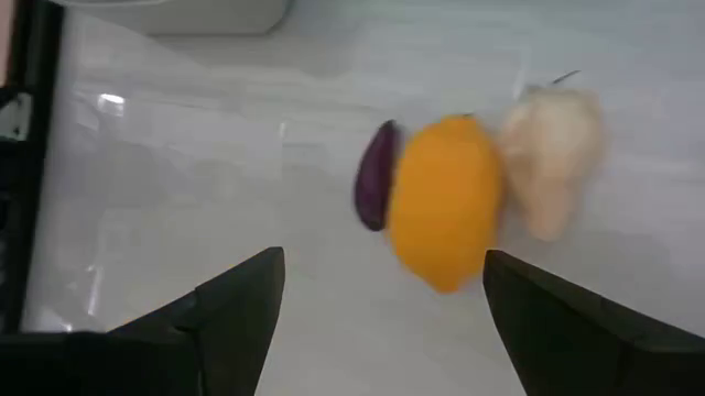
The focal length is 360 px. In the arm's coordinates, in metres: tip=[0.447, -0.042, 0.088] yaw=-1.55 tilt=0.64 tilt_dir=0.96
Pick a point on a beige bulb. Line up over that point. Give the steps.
Beige bulb: at (551, 156)
Spot straight below the gripper: (436, 245)
Offset right in the picture ~ 0.042 m
Offset up in the picture ~ 0.035 m
Picture right, in the arm's axes = (cos(yaw), sin(yaw)) = (cos(-1.55), sin(-1.55)) = (0.021, -1.000)
Picture up, in the arm's axes = (-sin(yaw), cos(yaw)) = (1.000, 0.021)
Move = offset right * picture right + offset up * picture up = 0.042 * (0.021, -1.000) + 0.035 * (1.000, 0.021) = (0.036, -0.041) m
Target = tip + move = (0.447, -0.042) + (0.036, -0.041) = (0.483, -0.083) m
Distance to move = sqrt(0.036**2 + (-0.041)**2) = 0.055 m
Lined up to begin with (within 0.02 m)? 0.055 >= 0.02, so no
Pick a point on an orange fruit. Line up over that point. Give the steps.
Orange fruit: at (443, 200)
Spot straight below the gripper: (436, 245)
Offset right in the picture ~ 0.002 m
Offset up in the picture ~ 0.018 m
Picture right, in the arm's axes = (cos(yaw), sin(yaw)) = (cos(-1.55), sin(-1.55)) = (0.021, -1.000)
Picture up, in the arm's axes = (-sin(yaw), cos(yaw)) = (1.000, 0.021)
Move = offset right * picture right + offset up * picture up = 0.002 * (0.021, -1.000) + 0.018 * (1.000, 0.021) = (0.018, -0.002) m
Target = tip + move = (0.447, -0.042) + (0.018, -0.002) = (0.465, -0.044) m
Distance to move = sqrt(0.018**2 + (-0.002)**2) = 0.018 m
Lined up to begin with (within 0.02 m)? 0.018 < 0.02, so yes
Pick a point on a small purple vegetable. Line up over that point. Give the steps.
Small purple vegetable: at (375, 190)
Spot straight below the gripper: (436, 245)
Offset right in the picture ~ -0.043 m
Offset up in the picture ~ 0.024 m
Picture right, in the arm's axes = (cos(yaw), sin(yaw)) = (cos(-1.55), sin(-1.55)) = (0.021, -1.000)
Picture up, in the arm's axes = (-sin(yaw), cos(yaw)) = (1.000, 0.021)
Move = offset right * picture right + offset up * picture up = -0.043 * (0.021, -1.000) + 0.024 * (1.000, 0.021) = (0.023, 0.044) m
Target = tip + move = (0.447, -0.042) + (0.023, 0.044) = (0.470, 0.002) m
Distance to move = sqrt(0.023**2 + 0.044**2) = 0.050 m
Lined up to begin with (within 0.02 m)? 0.050 >= 0.02, so no
